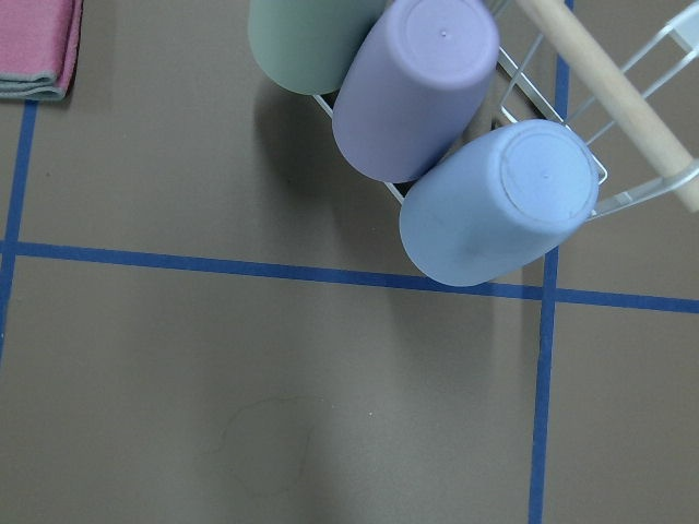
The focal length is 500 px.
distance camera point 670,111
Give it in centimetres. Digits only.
38.2

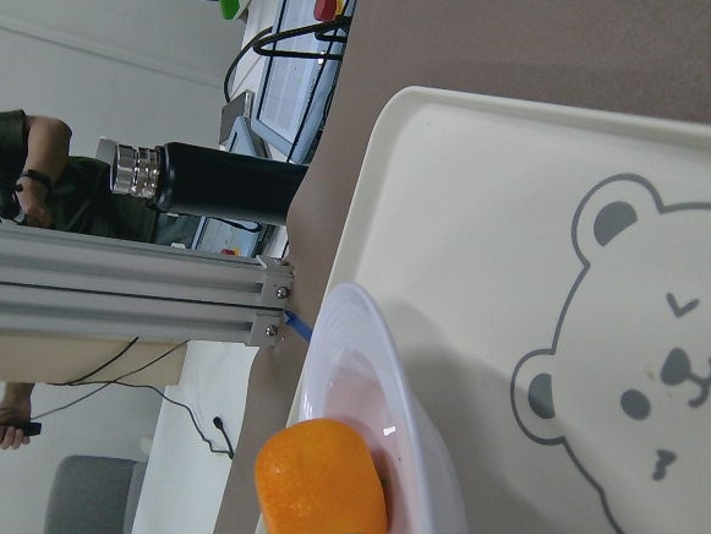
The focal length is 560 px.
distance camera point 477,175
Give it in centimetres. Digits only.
26.5

